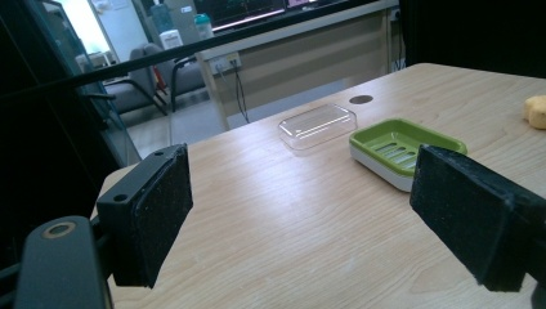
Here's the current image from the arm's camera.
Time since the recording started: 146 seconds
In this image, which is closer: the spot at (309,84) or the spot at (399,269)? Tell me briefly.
The spot at (399,269), I think.

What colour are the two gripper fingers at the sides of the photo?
Mostly black

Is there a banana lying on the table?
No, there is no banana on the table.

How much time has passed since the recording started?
146 seconds

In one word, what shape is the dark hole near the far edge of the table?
Round

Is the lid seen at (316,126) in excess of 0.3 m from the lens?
yes

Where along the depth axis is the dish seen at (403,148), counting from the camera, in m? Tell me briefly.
Depth: 0.39 m.

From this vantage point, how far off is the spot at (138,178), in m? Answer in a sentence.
The camera is 0.08 m from the spot at (138,178).

